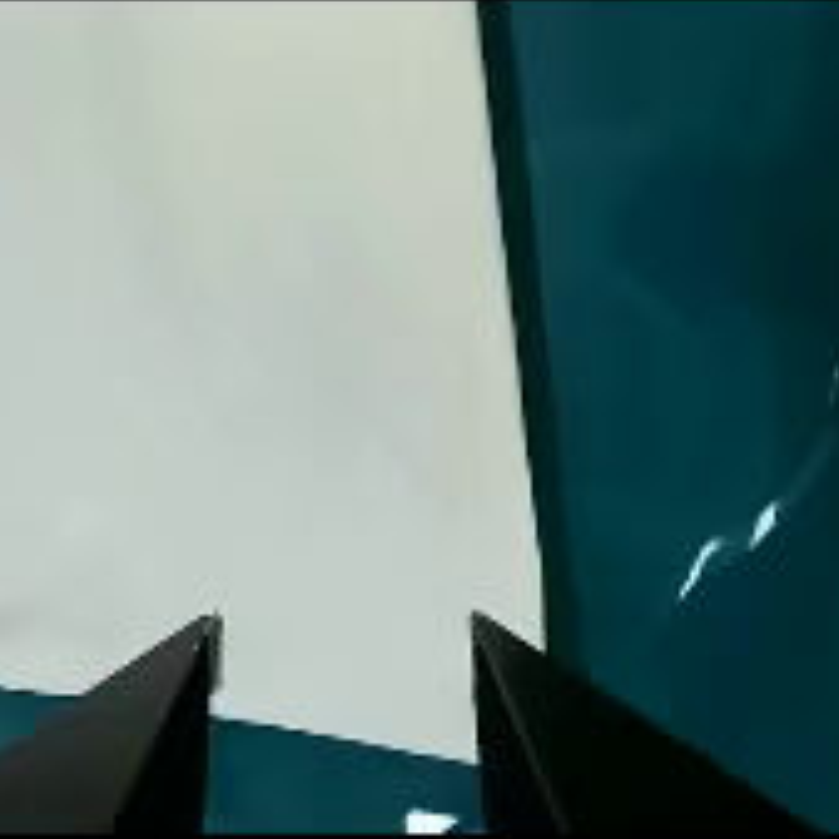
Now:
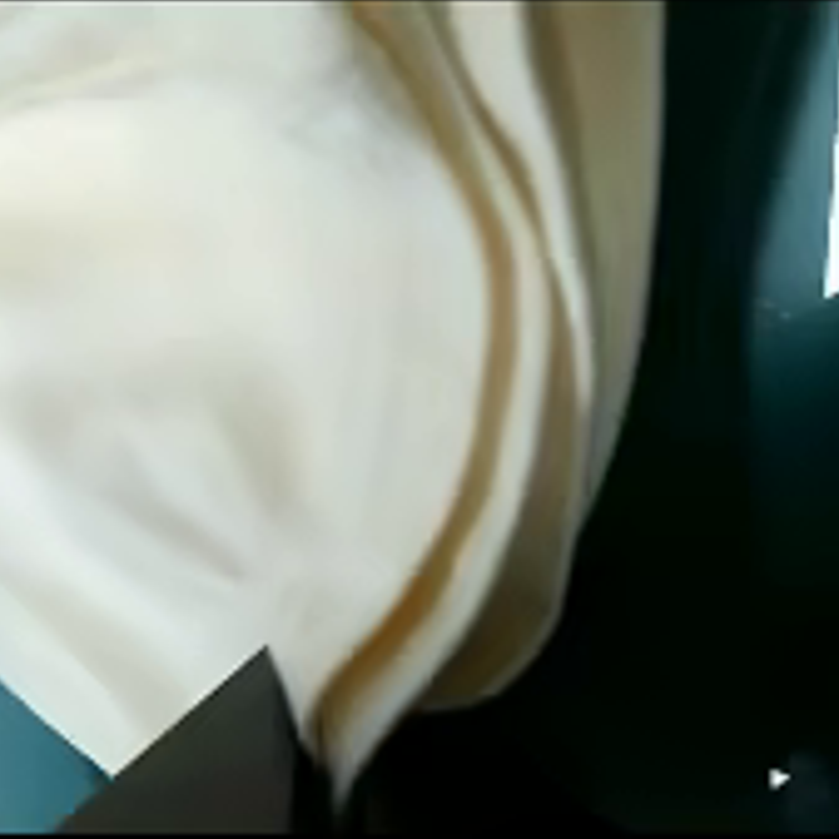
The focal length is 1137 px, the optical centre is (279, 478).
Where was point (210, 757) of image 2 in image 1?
on the gripper
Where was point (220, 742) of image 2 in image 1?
on the gripper
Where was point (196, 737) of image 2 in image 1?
on the gripper
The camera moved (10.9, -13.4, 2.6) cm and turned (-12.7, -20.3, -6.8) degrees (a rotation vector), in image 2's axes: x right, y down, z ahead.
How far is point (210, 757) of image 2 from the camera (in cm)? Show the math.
In image 1: it moves with the camera, so can't triangulate
Depth by eye ≈ 11.9 cm
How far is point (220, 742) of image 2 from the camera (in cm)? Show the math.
In image 1: it moves with the camera, so can't triangulate
Depth by eye ≈ 12.3 cm
